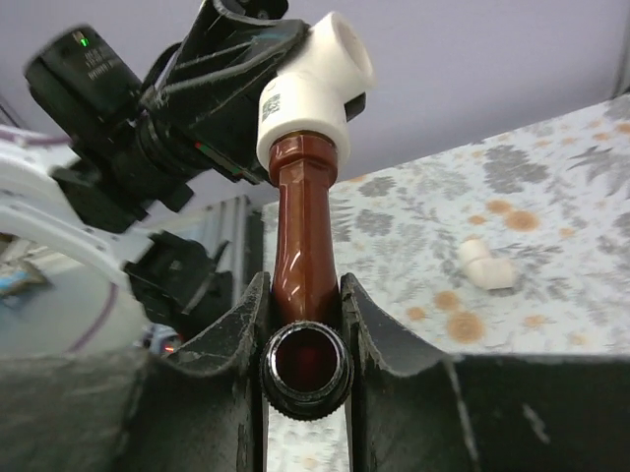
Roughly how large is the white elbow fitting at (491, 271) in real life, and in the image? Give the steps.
Physical size ≈ 6.9 cm
Edges: (459, 249), (512, 286)
Size in the image = √((512 - 459)² + (286 - 249)²) = 65 px
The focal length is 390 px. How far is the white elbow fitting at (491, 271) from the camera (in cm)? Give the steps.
Depth = focal length · physical size / size in the image = 390 · 6.9 / 65 = 41.4 cm
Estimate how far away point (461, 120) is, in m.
0.704
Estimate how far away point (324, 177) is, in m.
0.140
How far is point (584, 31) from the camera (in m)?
0.629
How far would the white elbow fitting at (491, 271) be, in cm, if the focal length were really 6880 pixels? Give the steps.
Depth = focal length · physical size / size in the image = 6880 · 6.9 / 65 = 730.3 cm
